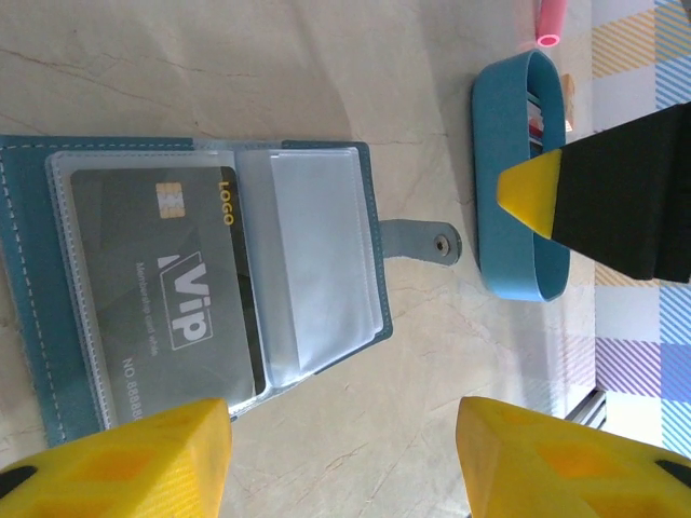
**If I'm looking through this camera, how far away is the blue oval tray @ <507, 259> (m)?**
0.307 m

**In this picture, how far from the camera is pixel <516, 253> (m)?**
0.302 m

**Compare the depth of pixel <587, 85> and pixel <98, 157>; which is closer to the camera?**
pixel <98, 157>

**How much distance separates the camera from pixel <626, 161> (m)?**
0.146 m

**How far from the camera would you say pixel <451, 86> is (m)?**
0.302 m

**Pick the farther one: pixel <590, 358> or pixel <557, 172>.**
pixel <590, 358>

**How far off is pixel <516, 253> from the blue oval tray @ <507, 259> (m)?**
0.008 m

